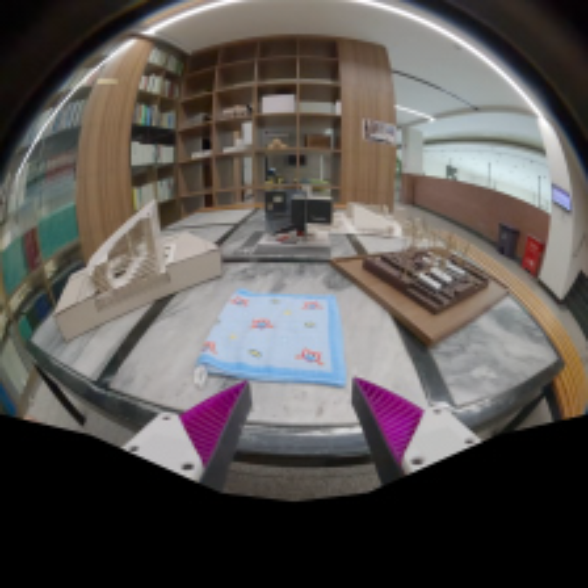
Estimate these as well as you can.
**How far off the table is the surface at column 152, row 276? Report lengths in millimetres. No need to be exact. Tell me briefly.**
Its height is 68 mm.

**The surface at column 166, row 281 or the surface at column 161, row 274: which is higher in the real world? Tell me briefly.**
It's the surface at column 161, row 274.

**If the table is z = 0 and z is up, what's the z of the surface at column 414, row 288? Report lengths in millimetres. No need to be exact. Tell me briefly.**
Its height is 27 mm.

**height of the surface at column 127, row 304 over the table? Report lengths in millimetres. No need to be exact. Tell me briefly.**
Its height is 23 mm.

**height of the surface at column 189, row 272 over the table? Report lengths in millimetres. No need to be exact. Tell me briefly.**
It's 44 mm up.

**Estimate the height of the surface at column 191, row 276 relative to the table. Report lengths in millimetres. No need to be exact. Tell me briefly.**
It's 28 mm up.

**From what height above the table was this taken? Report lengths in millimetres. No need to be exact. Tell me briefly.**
The camera is at 285 mm.

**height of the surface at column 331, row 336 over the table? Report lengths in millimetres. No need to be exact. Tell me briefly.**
It's 0 mm up.

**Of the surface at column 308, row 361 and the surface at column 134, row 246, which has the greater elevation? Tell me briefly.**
The surface at column 134, row 246 is higher.

